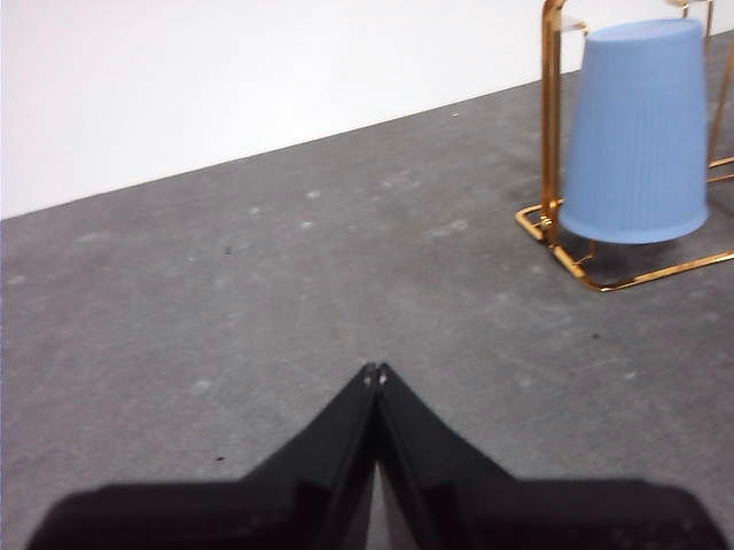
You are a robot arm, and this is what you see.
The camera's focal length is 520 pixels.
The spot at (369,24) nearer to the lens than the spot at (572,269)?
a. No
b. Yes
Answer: a
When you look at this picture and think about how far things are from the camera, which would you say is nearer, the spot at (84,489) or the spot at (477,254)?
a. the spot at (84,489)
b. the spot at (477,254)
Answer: a
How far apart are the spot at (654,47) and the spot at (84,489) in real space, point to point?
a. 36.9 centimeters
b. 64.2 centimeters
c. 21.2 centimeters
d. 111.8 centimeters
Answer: a
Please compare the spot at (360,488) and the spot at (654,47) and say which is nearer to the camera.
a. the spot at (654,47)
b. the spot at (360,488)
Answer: b
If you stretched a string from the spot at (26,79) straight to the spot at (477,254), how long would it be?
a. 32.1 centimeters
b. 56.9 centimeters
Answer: b
